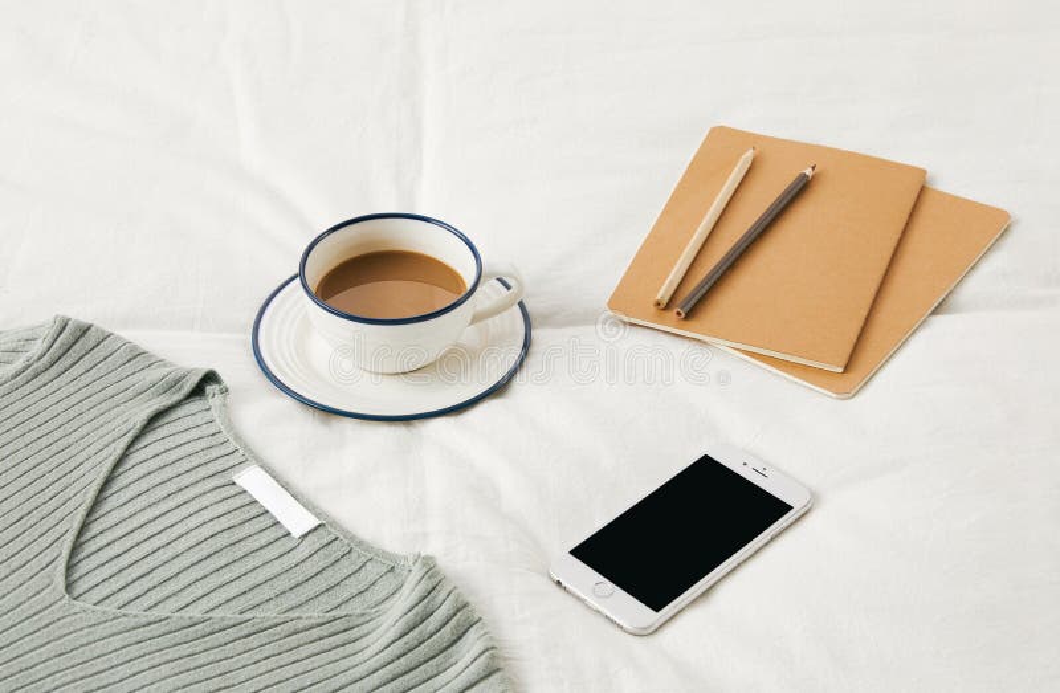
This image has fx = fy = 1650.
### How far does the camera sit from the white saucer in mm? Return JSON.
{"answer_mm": 889}

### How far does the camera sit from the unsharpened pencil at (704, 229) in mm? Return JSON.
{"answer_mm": 985}

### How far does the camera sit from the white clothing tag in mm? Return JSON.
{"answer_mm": 825}

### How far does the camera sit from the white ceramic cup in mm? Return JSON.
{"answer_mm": 863}

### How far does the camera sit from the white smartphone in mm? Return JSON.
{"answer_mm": 818}

